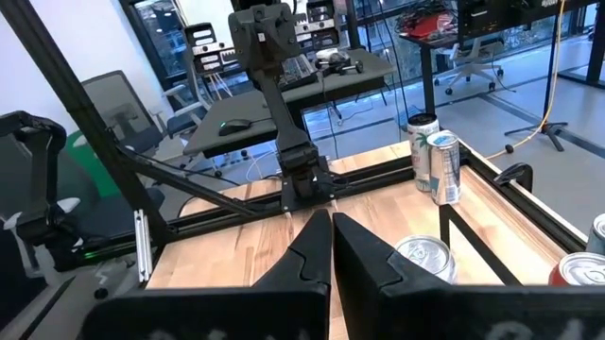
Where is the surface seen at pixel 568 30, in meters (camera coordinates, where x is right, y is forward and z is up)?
(2.938, 3.431, 1.578)

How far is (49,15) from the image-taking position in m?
2.707

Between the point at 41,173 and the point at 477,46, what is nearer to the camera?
the point at 41,173

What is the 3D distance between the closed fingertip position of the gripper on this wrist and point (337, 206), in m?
0.582

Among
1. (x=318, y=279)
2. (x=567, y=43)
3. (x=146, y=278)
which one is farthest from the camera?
(x=567, y=43)

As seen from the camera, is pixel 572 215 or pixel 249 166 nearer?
pixel 572 215

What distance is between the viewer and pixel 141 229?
0.673m

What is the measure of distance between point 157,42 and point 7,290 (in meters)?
2.624

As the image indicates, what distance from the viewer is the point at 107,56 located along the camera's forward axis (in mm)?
3075

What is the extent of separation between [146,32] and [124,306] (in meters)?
3.998

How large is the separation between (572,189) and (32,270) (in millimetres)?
2824

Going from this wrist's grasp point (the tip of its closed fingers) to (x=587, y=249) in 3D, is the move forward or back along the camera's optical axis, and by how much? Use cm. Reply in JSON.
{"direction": "forward", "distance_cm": 21.9}

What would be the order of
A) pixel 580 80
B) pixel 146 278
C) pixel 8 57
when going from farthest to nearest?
pixel 580 80 → pixel 8 57 → pixel 146 278

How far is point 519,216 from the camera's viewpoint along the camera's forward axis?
1.714 feet

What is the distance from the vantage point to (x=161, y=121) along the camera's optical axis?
3129 mm

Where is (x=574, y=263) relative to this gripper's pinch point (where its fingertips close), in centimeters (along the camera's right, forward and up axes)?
(25.1, 19.0, -7.3)

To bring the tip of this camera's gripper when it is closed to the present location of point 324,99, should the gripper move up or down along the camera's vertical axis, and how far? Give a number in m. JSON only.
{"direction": "up", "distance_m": 0.258}

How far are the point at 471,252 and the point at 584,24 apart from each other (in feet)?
14.480

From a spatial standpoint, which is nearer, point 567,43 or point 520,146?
point 520,146

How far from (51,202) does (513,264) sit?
3.065 feet

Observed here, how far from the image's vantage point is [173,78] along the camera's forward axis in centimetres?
351.2

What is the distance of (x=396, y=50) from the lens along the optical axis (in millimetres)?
3294

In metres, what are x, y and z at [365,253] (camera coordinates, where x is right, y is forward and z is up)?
(0.013, 0.073, -0.020)

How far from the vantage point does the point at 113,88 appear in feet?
9.662

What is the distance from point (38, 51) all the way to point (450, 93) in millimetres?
3452

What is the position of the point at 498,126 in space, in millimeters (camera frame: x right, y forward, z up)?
(1541, 2465, 358)

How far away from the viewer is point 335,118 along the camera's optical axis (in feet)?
11.487
